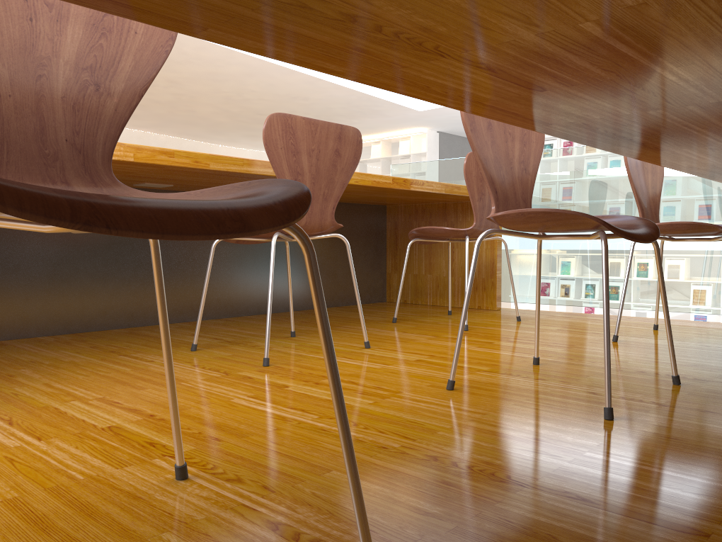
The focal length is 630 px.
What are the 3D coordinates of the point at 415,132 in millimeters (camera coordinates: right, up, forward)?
(943, 2374, 10796)

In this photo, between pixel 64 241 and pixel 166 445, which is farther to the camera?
pixel 64 241

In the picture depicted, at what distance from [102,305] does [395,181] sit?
4.09 ft

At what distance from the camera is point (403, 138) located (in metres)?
11.3

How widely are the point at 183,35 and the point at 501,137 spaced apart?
20.5ft

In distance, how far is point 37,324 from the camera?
2.24m

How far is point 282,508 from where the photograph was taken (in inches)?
30.9

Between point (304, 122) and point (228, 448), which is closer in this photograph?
point (228, 448)

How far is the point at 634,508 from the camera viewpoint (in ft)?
2.57

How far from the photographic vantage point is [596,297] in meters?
2.97

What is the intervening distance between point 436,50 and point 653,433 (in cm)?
77

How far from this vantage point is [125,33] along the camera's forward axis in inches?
31.0

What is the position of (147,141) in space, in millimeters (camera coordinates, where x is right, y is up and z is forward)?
(-3910, 2373, 11499)

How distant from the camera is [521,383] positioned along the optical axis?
1491 millimetres

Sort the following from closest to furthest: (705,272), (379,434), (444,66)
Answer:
(444,66), (379,434), (705,272)

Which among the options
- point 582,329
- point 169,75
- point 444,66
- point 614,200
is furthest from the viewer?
point 169,75

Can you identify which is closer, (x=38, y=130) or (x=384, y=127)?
(x=38, y=130)

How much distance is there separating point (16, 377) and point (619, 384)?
1.47 m

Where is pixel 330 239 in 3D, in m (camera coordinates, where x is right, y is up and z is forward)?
(-0.16, 0.17, 3.30)

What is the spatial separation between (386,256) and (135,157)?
6.76 feet

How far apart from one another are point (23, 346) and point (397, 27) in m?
1.86

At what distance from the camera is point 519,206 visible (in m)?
1.55

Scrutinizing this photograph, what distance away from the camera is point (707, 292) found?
2679 millimetres
